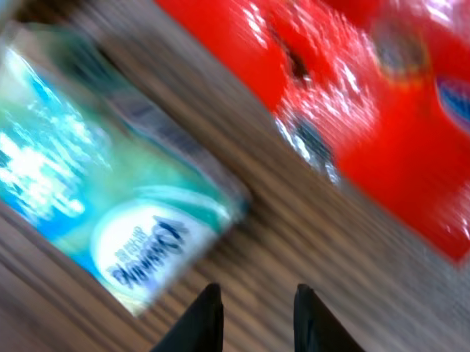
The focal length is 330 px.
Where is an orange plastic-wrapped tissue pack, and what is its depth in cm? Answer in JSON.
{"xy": [417, 90], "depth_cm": 6.2}
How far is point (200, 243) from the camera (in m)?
0.086
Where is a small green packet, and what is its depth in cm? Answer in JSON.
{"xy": [71, 145], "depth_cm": 8.0}
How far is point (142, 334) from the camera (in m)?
0.138
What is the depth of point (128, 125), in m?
0.084
